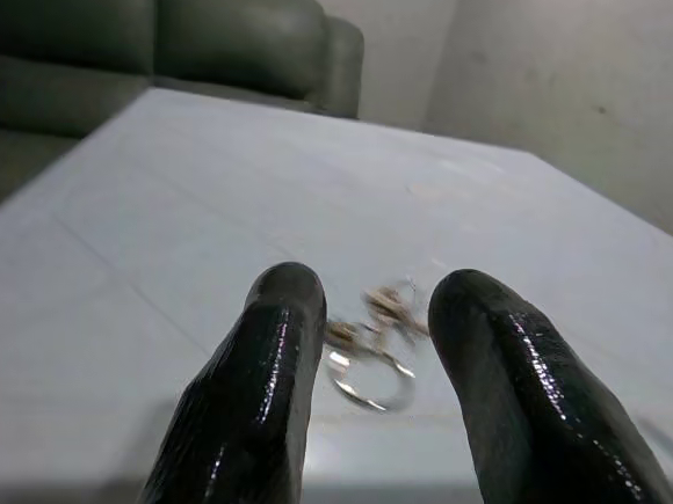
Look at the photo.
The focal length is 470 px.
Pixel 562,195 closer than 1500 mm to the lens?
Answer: Yes.
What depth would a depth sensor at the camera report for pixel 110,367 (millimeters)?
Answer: 217 mm.
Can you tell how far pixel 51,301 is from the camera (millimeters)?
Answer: 249 mm.
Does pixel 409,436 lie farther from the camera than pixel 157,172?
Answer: No.
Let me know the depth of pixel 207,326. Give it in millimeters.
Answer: 259 mm.
